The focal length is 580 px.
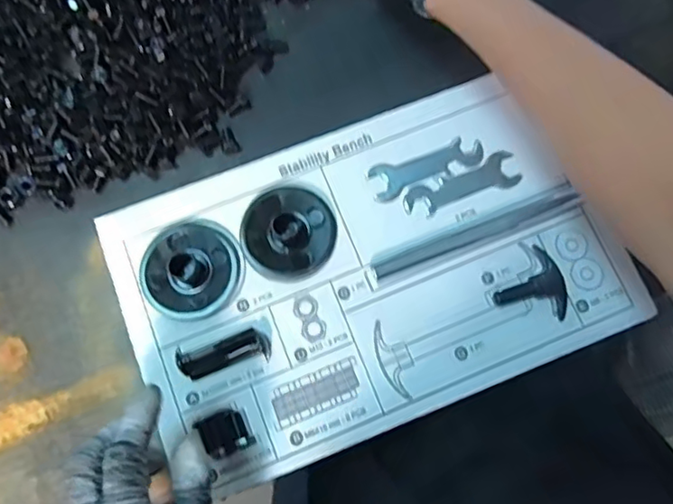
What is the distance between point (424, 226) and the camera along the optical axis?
45.3 centimetres

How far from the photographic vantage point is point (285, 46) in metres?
0.489

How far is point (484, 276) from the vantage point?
445 mm

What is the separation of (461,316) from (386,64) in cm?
22.1

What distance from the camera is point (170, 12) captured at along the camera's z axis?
1.558 feet

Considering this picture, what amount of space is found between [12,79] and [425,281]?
0.358 m

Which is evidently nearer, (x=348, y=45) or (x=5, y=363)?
(x=5, y=363)

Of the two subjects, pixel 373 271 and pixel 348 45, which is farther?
pixel 348 45

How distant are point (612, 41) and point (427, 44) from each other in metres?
0.167

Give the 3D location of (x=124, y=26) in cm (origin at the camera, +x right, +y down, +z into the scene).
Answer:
(-16.9, -18.0, 46.5)

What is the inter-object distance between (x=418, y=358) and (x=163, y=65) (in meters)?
0.300

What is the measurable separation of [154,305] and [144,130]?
0.134 metres

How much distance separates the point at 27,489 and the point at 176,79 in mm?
314

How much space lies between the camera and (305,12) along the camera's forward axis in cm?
49.7

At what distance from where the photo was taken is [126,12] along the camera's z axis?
1.525 ft

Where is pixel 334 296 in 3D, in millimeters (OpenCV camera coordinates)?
(-1, 34, 445)

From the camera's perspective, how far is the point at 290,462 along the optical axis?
423mm

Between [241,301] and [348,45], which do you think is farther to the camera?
[348,45]

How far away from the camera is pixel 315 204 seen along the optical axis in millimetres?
455

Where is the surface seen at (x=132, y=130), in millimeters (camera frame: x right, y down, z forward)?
(-157, -94, 451)

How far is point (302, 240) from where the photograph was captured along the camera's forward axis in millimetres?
451
